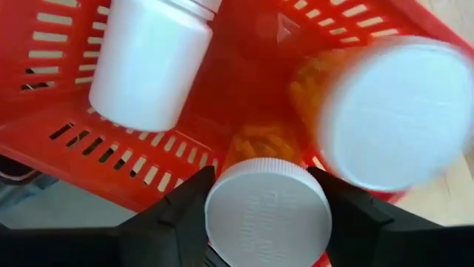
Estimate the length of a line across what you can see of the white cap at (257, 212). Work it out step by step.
True span ~ 4.1 cm
Opposite edges: (204, 212), (330, 212)
Span in the image = 330 - 204 = 126 px
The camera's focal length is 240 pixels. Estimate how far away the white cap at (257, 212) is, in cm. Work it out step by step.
Distance from the camera = focal length * true span / span in the image = 240 * 4.1 / 126 = 7.8 cm
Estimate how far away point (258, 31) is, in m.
0.121
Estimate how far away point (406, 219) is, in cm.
6.1
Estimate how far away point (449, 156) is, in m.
0.073
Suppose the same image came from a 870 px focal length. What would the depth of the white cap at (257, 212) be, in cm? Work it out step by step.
Distance from the camera = focal length * true span / span in the image = 870 * 4.1 / 126 = 28.3 cm
